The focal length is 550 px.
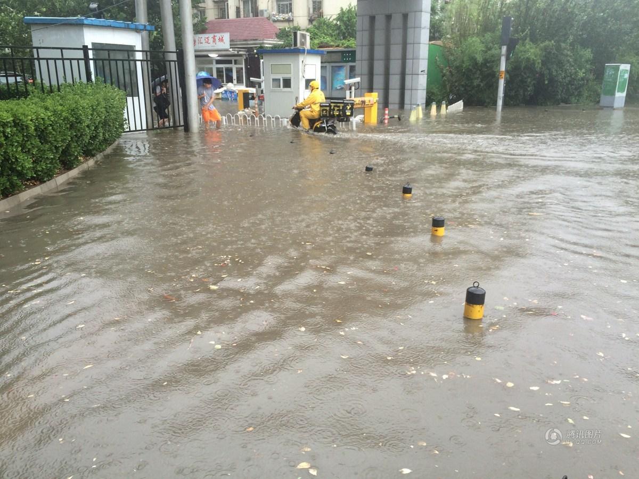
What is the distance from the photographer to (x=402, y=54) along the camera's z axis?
920 inches

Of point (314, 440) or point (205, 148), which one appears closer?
point (314, 440)

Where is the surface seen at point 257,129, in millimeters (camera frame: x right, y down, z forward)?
(-1935, -3459, 17234)

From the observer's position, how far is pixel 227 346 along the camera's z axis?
380 cm

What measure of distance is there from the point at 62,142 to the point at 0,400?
6260 mm

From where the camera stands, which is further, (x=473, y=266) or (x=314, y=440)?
(x=473, y=266)

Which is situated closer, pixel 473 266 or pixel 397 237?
pixel 473 266

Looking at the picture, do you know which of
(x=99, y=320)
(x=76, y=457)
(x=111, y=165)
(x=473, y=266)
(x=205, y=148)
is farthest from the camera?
(x=205, y=148)

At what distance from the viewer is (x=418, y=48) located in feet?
74.7

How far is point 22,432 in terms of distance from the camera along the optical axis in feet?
9.62

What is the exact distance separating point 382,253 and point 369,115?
1405 cm

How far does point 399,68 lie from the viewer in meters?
23.7

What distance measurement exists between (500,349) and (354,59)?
27.9m

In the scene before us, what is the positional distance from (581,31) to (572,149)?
19768 millimetres

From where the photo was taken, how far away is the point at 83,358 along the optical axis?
366 cm

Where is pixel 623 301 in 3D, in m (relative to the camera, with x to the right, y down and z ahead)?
(2.47, 0.50, 4.44)

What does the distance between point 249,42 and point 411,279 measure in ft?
132

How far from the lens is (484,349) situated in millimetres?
3754

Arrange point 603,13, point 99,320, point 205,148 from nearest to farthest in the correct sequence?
point 99,320, point 205,148, point 603,13

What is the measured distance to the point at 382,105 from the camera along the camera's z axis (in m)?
24.7

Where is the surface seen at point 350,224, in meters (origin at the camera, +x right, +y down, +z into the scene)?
(0.38, -0.18, 6.66)

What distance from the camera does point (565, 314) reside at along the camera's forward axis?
4234 mm

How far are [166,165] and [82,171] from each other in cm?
155
